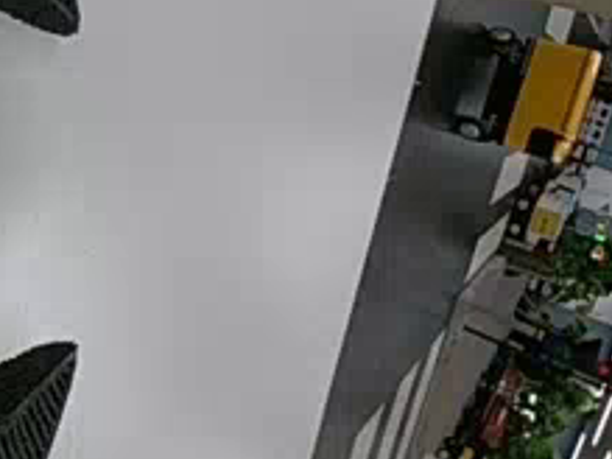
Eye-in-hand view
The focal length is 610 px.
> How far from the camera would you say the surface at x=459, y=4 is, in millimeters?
3222mm.
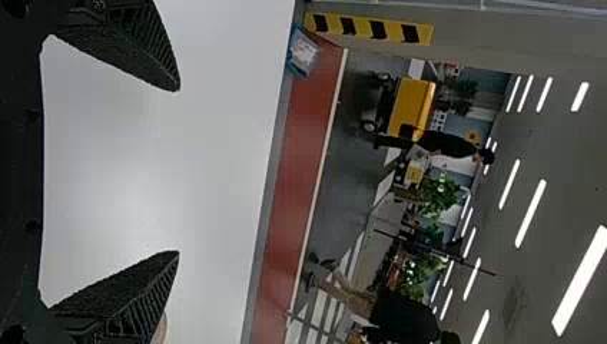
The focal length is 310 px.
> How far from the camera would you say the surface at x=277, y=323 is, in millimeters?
3204mm.
